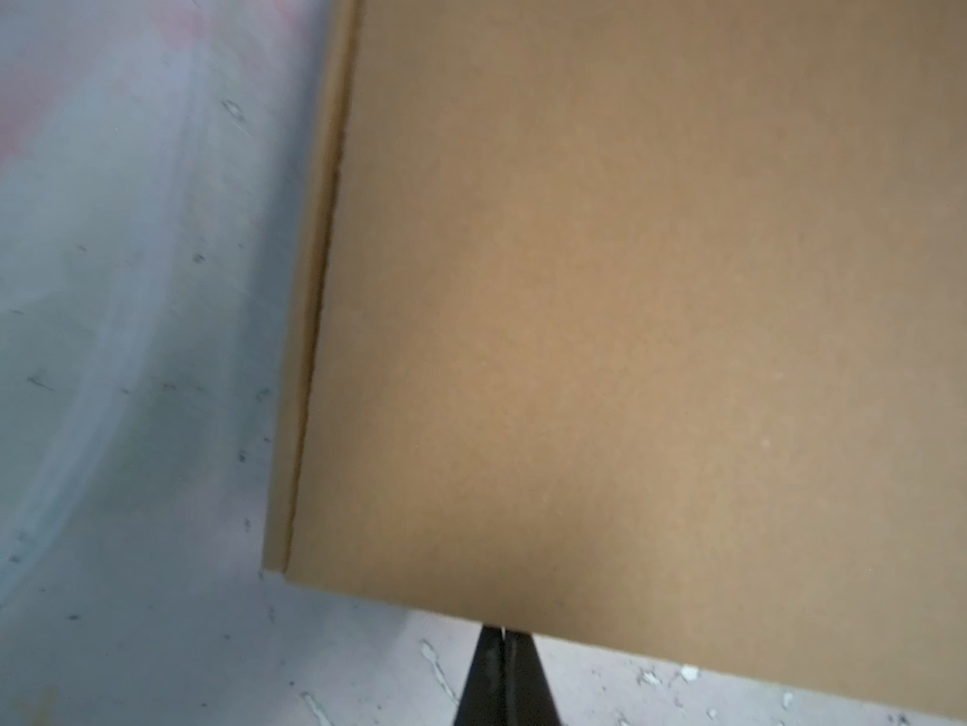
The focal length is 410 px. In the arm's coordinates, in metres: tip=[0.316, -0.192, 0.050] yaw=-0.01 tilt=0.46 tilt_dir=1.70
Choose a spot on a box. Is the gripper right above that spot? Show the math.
Box: at (688, 354)
Spot straight below the gripper: (498, 632)
Error right in the image ≈ 0.040 m
Error up in the image ≈ 0.059 m
Image right, in the arm's axes = (cos(yaw), sin(yaw)) = (cos(-0.01), sin(-0.01)) = (1.000, -0.010)
Image up, in the arm's axes = (-sin(yaw), cos(yaw)) = (0.010, 1.000)
Move = error right × image right + error up × image up = 0.040 × (1.000, -0.010) + 0.059 × (0.010, 1.000) = (0.041, 0.059) m
New position = tip + move = (0.316, -0.192) + (0.041, 0.059) = (0.357, -0.133) m
Distance to move = √(0.041² + 0.059²) = 0.072 m
Lined up (within 0.02 m)? 0.072 ≥ 0.02, so no
